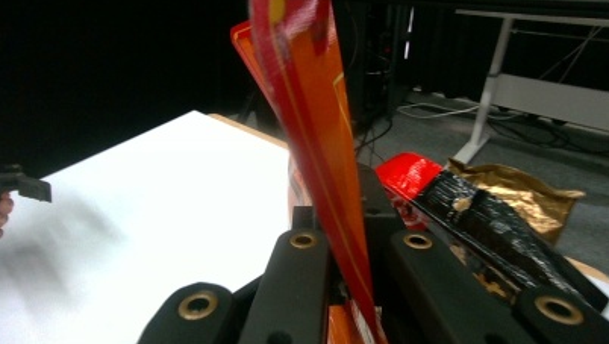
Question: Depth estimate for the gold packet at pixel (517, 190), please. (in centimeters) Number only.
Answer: 24.4

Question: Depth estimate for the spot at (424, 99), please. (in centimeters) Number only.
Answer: 217.6

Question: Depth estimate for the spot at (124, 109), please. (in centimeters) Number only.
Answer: 132.0

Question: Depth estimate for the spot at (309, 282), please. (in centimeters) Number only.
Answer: 6.0

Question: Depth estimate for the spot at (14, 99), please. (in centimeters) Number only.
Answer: 103.4

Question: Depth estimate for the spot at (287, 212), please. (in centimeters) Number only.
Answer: 48.9

